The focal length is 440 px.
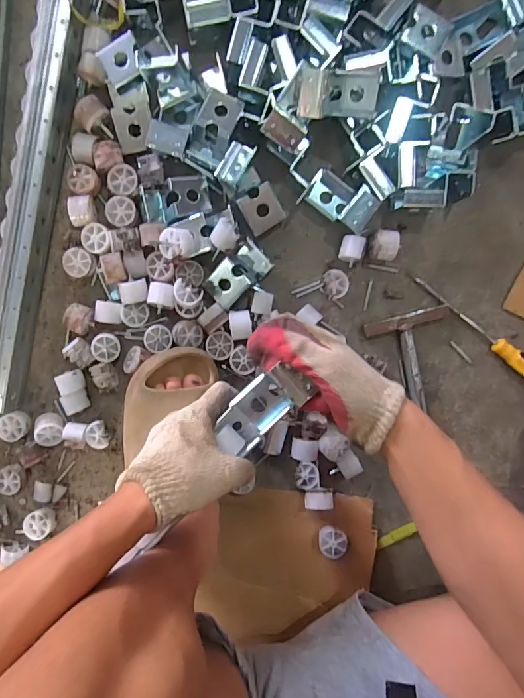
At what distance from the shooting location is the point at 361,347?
22.36 inches

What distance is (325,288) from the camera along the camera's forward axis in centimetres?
55.4

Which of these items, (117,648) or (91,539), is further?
(91,539)

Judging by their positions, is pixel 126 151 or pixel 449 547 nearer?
pixel 449 547

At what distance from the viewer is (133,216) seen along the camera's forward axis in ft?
1.69

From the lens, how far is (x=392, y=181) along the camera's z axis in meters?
0.53

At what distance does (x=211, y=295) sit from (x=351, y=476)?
0.29 meters

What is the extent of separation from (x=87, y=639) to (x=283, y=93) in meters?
0.54

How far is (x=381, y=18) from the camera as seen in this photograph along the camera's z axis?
513 mm

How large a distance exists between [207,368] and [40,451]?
0.24 metres

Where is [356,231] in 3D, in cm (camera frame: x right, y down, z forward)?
(10.8, -13.7, 52.4)

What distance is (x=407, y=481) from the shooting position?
14.27 inches

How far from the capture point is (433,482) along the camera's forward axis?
0.35m

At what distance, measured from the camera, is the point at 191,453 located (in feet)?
1.17

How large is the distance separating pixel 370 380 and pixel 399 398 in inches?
1.07

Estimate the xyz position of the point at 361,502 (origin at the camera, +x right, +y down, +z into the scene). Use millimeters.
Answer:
(127, 200, 576)

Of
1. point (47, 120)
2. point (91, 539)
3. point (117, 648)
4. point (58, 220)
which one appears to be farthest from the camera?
point (58, 220)

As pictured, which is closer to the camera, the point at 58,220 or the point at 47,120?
the point at 47,120

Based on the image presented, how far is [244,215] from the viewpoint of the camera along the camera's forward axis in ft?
1.72

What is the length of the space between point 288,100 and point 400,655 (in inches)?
24.09

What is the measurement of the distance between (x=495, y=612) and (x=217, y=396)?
0.27 metres

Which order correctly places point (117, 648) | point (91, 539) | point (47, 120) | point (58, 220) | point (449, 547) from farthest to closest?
1. point (58, 220)
2. point (47, 120)
3. point (449, 547)
4. point (91, 539)
5. point (117, 648)

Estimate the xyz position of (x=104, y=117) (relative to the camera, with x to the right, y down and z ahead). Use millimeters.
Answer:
(-190, -276, 512)
